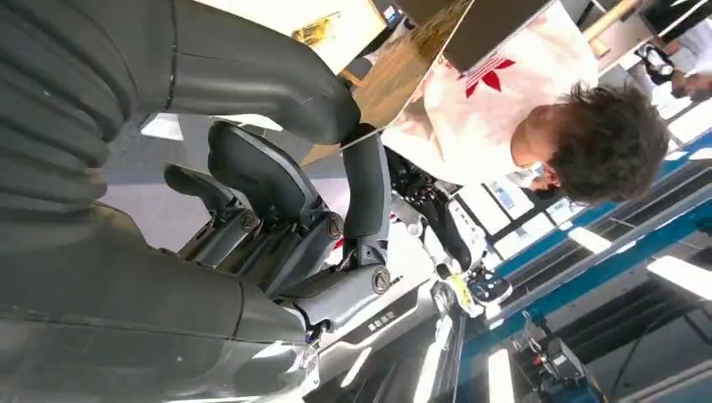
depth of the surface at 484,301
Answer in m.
I'd say 2.070 m.
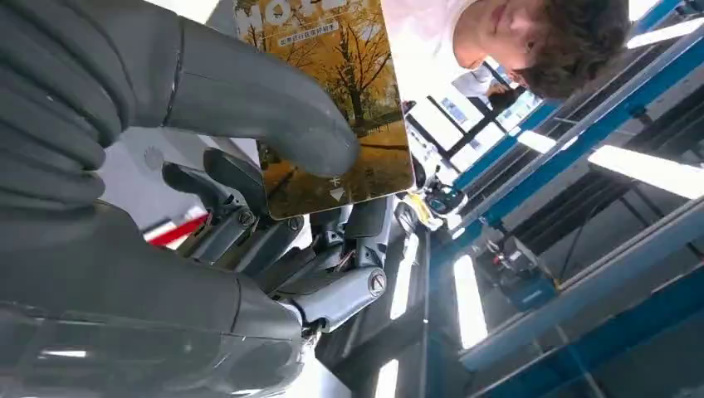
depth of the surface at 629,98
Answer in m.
I'd say 3.248 m.
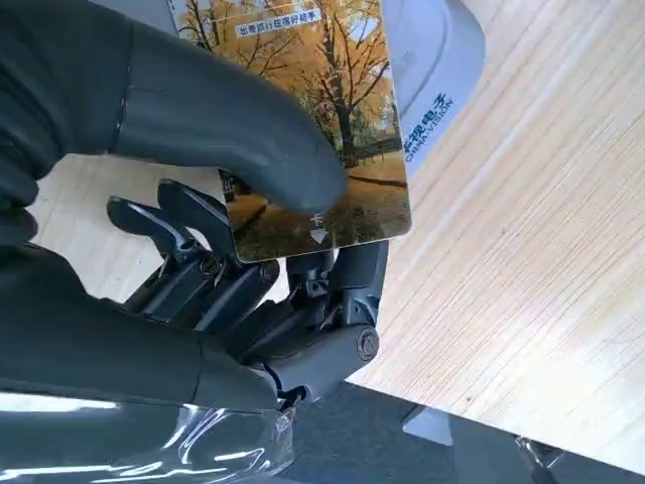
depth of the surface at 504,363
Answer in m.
I'd say 0.266 m.
